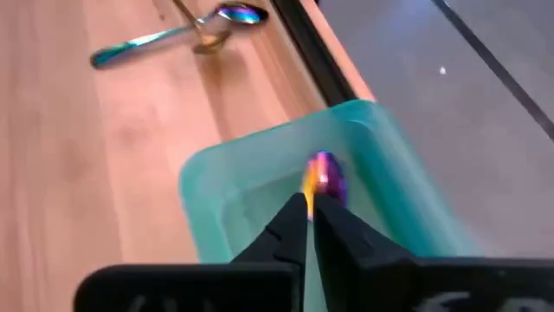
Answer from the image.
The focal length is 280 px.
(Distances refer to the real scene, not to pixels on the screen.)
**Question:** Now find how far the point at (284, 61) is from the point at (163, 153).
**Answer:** About 139 millimeters

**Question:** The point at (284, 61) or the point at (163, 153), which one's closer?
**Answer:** The point at (163, 153)

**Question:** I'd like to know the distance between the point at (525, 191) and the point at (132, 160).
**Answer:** About 1410 millimeters

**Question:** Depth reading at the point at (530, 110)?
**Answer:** About 1294 millimeters

